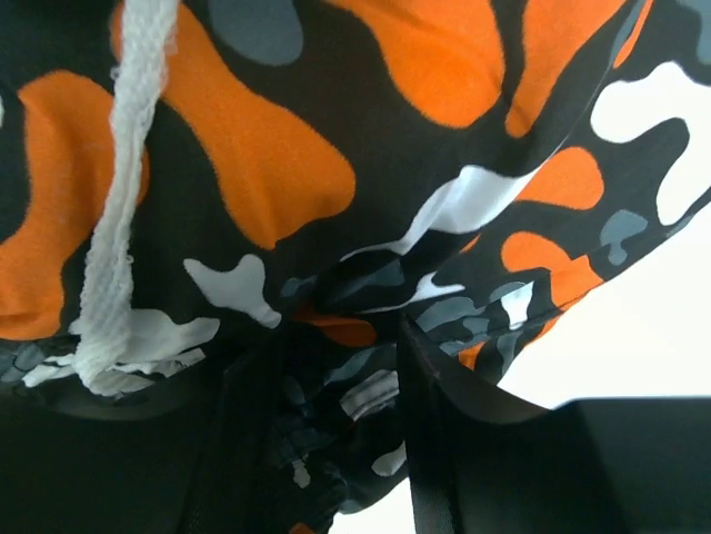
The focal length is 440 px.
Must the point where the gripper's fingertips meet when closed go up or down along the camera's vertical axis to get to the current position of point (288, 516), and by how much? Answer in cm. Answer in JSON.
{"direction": "down", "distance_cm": 5.2}

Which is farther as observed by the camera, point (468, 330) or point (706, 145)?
point (468, 330)

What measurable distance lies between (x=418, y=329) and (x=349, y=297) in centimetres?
2.7

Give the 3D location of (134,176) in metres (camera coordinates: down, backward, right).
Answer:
(-0.015, -0.071, -0.036)

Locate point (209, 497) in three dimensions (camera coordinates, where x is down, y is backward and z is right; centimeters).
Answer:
(3.8, -7.3, -2.5)

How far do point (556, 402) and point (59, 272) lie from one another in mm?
255

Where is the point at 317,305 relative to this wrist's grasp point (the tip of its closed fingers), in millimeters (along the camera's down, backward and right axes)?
(-8, 36, -4)

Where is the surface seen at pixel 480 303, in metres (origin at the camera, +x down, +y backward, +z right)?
(0.010, -0.136, 0.039)

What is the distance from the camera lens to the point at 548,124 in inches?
3.28

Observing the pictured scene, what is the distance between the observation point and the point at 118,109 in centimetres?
6.6

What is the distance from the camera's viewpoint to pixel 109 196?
0.234 ft

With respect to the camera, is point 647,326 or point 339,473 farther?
point 647,326

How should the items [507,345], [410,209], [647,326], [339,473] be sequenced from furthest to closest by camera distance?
[647,326] → [507,345] → [339,473] → [410,209]

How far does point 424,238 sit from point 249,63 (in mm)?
50

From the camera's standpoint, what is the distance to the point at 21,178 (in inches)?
2.64

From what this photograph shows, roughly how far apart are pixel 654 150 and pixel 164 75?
0.114m

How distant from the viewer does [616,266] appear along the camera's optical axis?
14.4cm

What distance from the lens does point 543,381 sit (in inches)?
9.35

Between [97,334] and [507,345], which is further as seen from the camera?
[507,345]

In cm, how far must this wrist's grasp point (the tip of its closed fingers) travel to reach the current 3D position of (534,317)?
6.9

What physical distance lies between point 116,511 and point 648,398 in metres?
0.057

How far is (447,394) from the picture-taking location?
7.9 centimetres

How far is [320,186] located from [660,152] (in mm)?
92

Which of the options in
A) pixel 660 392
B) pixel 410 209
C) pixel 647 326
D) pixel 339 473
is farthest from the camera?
pixel 660 392

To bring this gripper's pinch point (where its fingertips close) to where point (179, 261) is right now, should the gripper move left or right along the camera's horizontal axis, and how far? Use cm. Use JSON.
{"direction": "left", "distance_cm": 2.6}

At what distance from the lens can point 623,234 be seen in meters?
0.126

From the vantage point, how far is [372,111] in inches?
2.91
